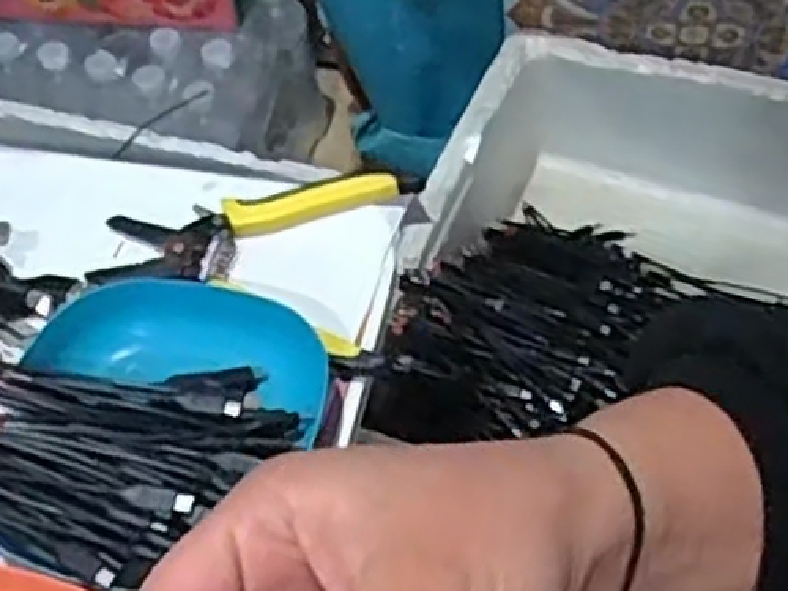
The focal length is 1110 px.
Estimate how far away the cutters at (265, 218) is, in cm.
54.5
